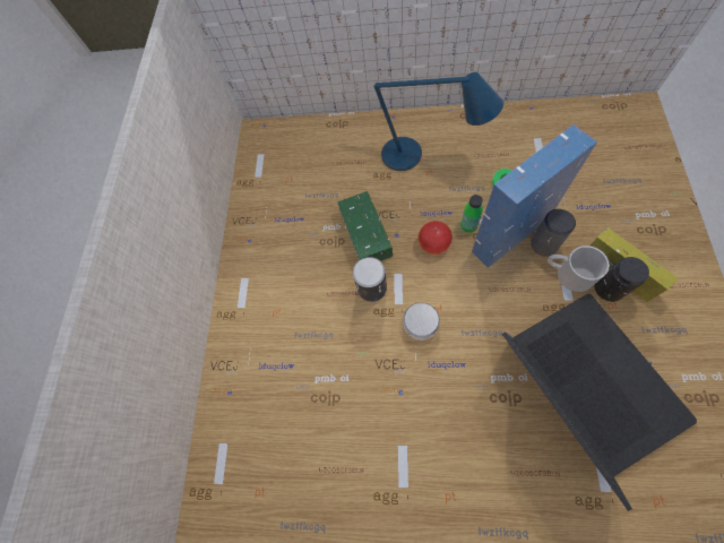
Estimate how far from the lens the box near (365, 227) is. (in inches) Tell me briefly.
Looks like 40.8 inches.
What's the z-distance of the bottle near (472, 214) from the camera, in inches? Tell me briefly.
About 38.8 inches from the camera.
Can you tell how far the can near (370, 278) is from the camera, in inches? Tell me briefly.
Depth: 36.3 inches.
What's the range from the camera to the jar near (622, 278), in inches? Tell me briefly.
Estimated at 33.9 inches.
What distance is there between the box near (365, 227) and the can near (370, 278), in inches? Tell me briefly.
Close to 6.7 inches.
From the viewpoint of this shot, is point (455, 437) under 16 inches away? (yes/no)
no
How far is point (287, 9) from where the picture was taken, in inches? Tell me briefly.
38.6 inches from the camera.
